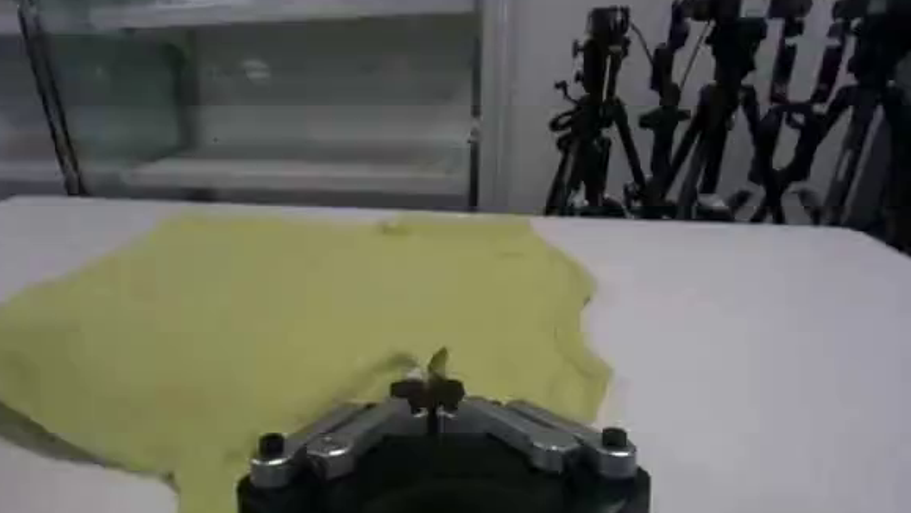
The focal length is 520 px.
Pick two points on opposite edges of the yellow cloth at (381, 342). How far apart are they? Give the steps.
Physical span ≈ 40.5 cm
Endpoints: (32, 418), (587, 299)
Apparent span = √((587 - 32)² + (418 - 299)²) = 568 px
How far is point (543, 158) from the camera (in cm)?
155.7
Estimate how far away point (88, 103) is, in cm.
123.2
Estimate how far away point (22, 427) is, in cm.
31.5
